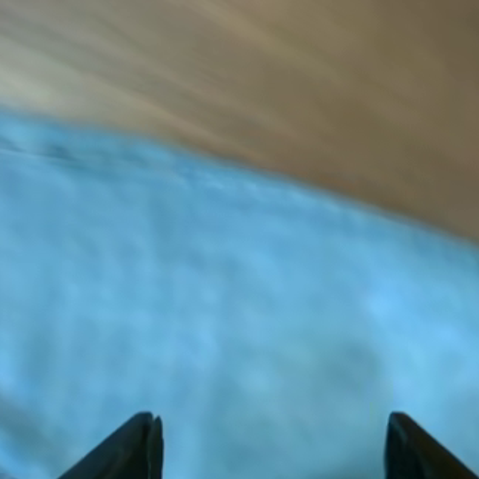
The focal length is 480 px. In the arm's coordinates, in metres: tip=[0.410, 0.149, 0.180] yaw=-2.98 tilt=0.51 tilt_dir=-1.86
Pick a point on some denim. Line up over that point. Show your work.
Denim: pixel (70, 275)
Going straight down, the gripper lands at: (196, 322)
Error right in the picture: about -0.071 m
Error up in the picture: about 0.027 m
Picture right, in the arm's axes = (cos(yaw), sin(yaw)) = (cos(-2.98), sin(-2.98)) = (-0.987, -0.161)
Picture up, in the arm's axes = (-sin(yaw), cos(yaw)) = (0.161, -0.987)
Move = error right * picture right + error up * picture up = -0.071 * (-0.987, -0.161) + 0.027 * (0.161, -0.987) = (0.074, -0.015) m
Target = tip + move = (0.410, 0.149) + (0.074, -0.015) = (0.484, 0.134) m
Distance to move = sqrt(0.074^2 + (-0.015)^2) = 0.076 m
Lined up already (within 0.02 m)? 0.076 >= 0.02, so no
